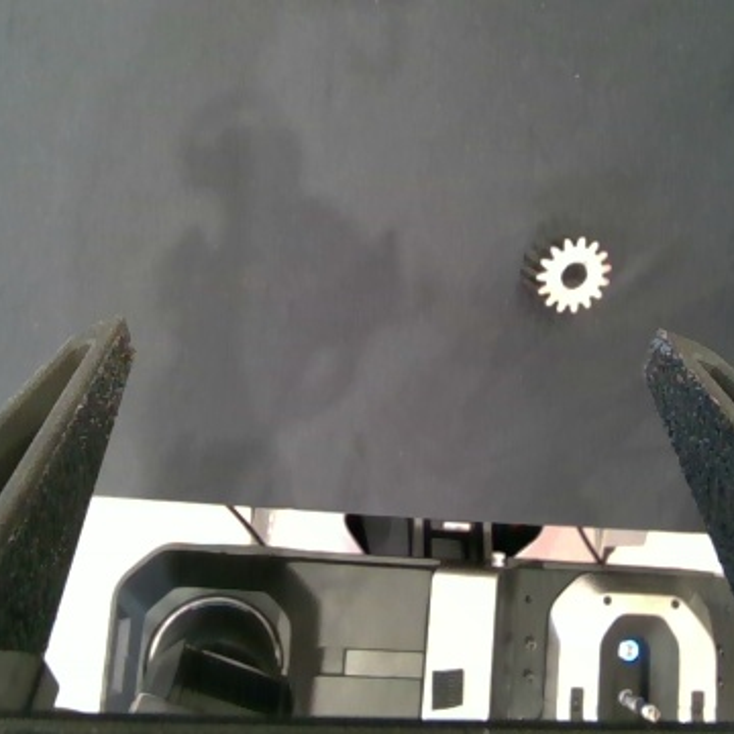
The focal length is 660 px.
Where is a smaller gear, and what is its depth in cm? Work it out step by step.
Position in the image: (567, 268)
Endpoints: (530, 285), (610, 266)
Size in pixels = √((610 − 530)² + (285 − 266)²) = 82 px
Actual size ≈ 4.4 cm
Depth = focal length × actual size ÷ size in pixels = 660 × 4.4 ÷ 82 = 35.4 cm
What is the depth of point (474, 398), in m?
0.41
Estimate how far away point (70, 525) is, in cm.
9.8
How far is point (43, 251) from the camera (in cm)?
35.7
